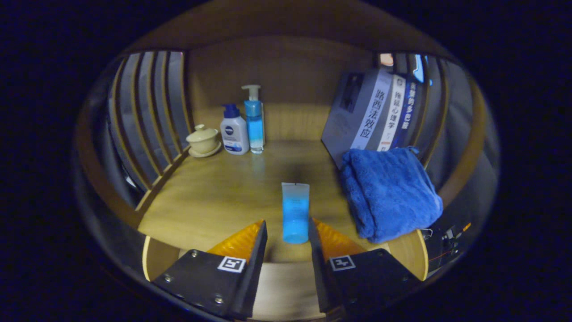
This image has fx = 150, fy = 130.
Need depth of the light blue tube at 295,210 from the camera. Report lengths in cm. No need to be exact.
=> Around 19 cm.
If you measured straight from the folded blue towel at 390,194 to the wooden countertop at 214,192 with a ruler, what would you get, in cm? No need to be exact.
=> About 28 cm, straight-line.
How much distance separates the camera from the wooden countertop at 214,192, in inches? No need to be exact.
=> 9 in.
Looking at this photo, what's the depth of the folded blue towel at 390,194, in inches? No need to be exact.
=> That's 6 in.
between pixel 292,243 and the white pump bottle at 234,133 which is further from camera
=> the white pump bottle at 234,133
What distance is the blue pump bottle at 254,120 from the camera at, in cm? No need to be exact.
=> That's 30 cm.
